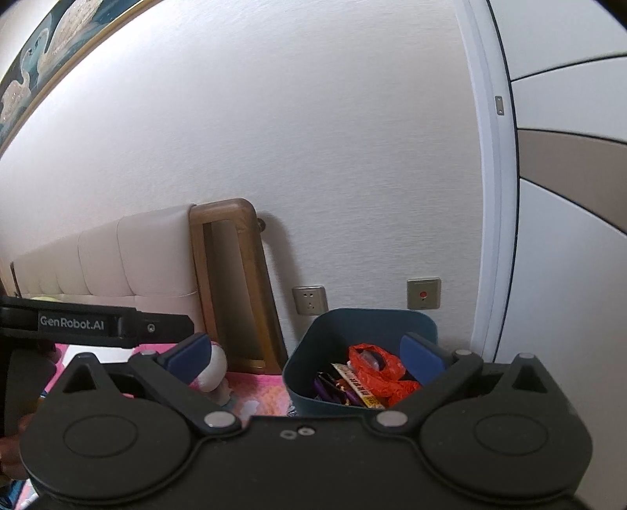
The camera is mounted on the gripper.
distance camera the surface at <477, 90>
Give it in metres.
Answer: The surface at <477, 90> sits about 0.395 metres away.
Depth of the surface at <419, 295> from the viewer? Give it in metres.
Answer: The camera is 0.652 metres from the surface at <419, 295>.
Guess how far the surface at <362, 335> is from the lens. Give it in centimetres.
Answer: Its depth is about 51.4 centimetres.
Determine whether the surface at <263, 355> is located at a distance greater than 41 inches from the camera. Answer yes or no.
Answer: no
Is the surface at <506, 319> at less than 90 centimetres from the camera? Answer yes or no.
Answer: yes
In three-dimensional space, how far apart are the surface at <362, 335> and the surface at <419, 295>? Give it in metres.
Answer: I get 0.228 metres.
